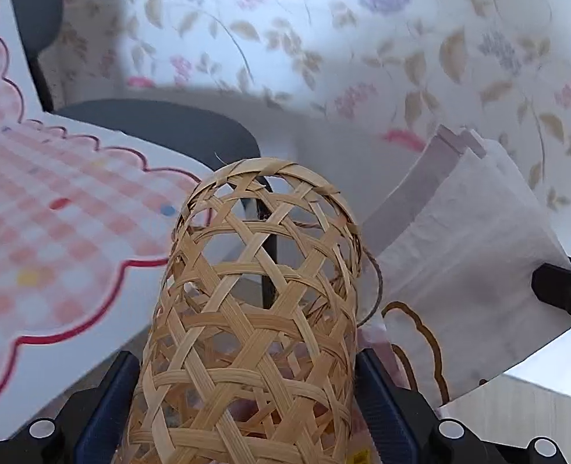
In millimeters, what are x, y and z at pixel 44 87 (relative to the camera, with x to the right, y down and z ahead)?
(-336, -220, 401)

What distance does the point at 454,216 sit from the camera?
0.183 metres

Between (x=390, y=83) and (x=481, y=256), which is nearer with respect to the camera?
(x=481, y=256)

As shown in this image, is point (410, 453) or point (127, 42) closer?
point (410, 453)

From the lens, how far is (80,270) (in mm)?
177

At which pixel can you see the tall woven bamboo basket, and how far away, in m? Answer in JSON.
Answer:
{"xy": [247, 369], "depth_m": 0.082}

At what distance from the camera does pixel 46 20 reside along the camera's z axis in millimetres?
355

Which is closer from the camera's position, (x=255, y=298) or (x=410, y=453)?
(x=410, y=453)

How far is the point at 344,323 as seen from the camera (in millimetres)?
105

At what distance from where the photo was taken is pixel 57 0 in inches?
14.09

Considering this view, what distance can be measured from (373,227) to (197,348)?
16.8 centimetres

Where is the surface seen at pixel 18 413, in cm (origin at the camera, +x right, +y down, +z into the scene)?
(-13.1, 8.8, 12.4)

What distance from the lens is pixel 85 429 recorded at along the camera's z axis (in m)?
0.064

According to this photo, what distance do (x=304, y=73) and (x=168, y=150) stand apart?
329 millimetres

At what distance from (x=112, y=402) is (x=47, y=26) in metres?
0.523

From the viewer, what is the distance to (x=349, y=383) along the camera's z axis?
0.099 m

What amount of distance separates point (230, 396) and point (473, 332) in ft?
0.470

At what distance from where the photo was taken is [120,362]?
9.0 cm
